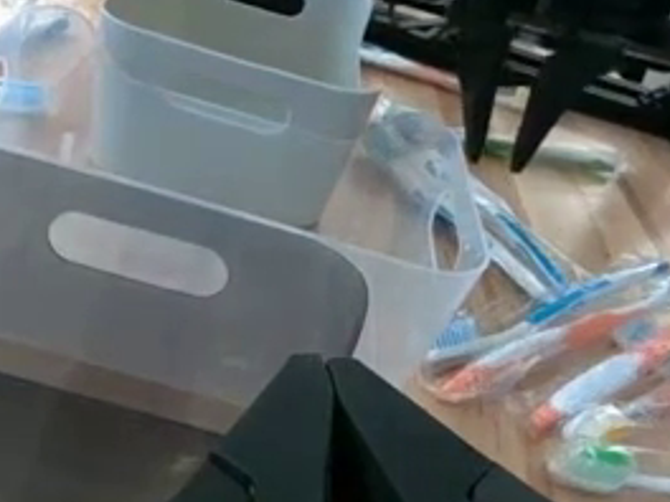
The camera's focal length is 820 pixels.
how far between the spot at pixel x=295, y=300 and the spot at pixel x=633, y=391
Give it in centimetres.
20.6
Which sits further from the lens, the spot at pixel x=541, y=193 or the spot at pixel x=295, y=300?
spot at pixel x=541, y=193
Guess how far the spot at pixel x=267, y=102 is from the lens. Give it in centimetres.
39.6
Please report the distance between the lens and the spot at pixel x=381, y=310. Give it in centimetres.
29.3
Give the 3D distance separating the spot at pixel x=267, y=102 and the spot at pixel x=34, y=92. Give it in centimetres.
15.5
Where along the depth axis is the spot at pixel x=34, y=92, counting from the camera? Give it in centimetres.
45.8
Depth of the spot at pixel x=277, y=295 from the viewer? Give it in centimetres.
27.9
